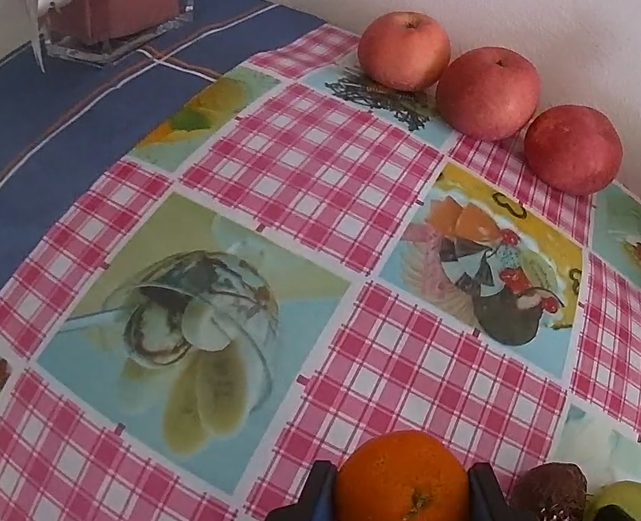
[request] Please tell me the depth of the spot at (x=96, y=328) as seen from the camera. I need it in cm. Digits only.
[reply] 16.6
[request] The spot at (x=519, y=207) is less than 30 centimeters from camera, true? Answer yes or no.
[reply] Yes.
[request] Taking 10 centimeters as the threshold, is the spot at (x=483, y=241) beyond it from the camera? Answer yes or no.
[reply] Yes.
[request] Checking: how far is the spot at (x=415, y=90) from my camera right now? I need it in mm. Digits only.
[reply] 294
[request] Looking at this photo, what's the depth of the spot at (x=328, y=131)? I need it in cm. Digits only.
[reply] 24.9
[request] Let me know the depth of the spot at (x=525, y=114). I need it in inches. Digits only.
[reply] 10.1
